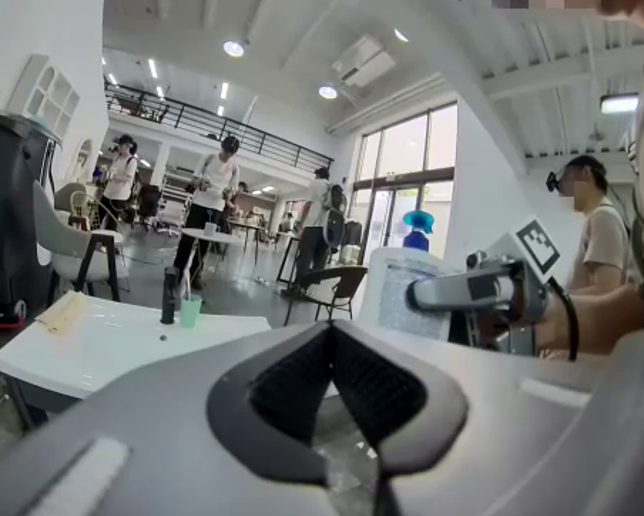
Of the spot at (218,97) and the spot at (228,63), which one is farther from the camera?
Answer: spot at (218,97)
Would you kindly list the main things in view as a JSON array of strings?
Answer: ["people wearing headgear", "white tables", "chairs", "dark bottle", "light green cup", "gripper", "black-and-white square marker", "backpack", "balcony railing", "large windows", "ceiling lights"]
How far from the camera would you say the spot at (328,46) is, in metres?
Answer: 3.43
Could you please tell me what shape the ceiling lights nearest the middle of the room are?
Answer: Round
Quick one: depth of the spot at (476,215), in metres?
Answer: 2.94
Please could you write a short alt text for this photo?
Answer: A wide-angle view past a gripper into a bright, high-ceilinged room where several people stand among tables and chairs.
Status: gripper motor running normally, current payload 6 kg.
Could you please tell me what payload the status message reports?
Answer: The status message reports a payload of 6 kg.
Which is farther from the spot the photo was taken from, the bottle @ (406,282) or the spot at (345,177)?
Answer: spot at (345,177)
